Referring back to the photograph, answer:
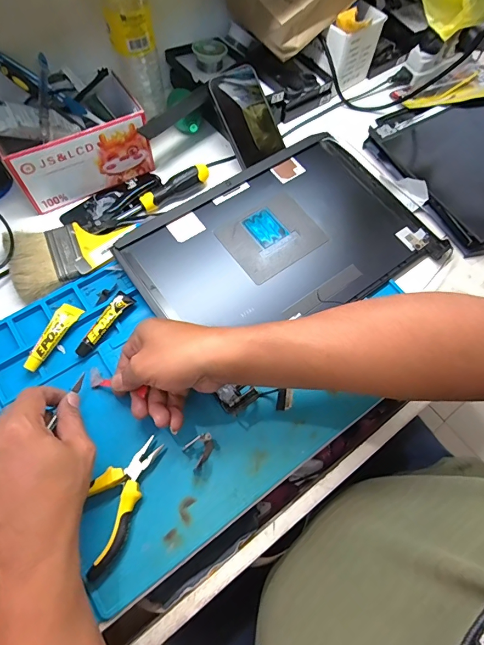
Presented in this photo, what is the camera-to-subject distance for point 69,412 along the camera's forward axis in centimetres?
35.5

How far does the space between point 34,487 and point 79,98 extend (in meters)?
0.466

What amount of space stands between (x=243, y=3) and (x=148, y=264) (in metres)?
0.418

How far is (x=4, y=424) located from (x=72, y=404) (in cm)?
7.7

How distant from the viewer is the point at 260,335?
12.59 inches

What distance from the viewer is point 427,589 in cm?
23.1

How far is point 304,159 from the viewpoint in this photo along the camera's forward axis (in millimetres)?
546

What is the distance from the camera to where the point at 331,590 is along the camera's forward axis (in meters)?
0.294

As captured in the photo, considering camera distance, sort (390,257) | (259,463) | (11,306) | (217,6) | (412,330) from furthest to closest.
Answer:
(217,6)
(390,257)
(11,306)
(259,463)
(412,330)

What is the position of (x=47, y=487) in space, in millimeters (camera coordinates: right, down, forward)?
(-146, 124, 286)

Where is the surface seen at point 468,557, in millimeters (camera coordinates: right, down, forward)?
(134, 139, 224)

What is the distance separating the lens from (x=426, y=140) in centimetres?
64.7

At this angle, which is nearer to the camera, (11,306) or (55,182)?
(11,306)

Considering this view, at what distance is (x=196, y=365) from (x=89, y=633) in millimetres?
211

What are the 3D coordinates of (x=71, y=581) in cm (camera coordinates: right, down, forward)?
(-12.6, 19.1, 28.1)

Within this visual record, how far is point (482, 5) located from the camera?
1.228ft

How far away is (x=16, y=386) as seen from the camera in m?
0.405

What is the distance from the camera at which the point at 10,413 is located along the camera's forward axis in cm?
30.2

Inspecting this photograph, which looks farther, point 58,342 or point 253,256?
point 253,256

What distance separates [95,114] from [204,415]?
0.423 metres

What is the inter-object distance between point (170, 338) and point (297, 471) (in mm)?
251

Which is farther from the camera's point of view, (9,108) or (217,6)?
(217,6)

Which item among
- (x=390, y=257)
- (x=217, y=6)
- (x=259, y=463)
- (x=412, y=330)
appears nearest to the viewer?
(x=412, y=330)
